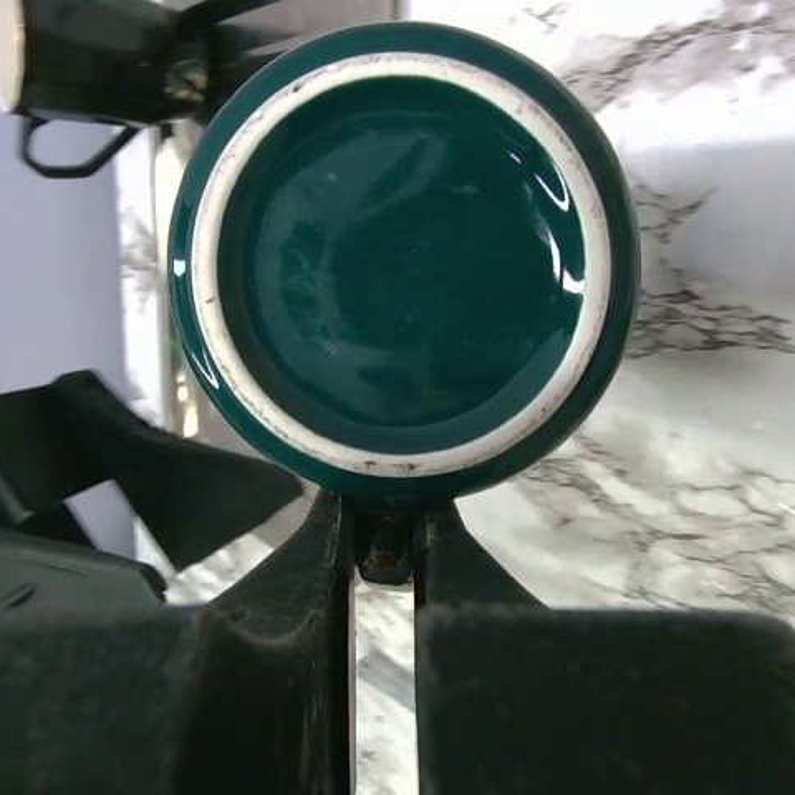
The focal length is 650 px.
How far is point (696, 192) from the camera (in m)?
0.22
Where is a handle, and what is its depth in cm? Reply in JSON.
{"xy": [28, 125], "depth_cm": 39.1}
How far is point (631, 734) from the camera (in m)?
0.03
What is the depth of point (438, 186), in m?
0.10
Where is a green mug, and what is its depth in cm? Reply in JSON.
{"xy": [404, 231], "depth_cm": 10.7}
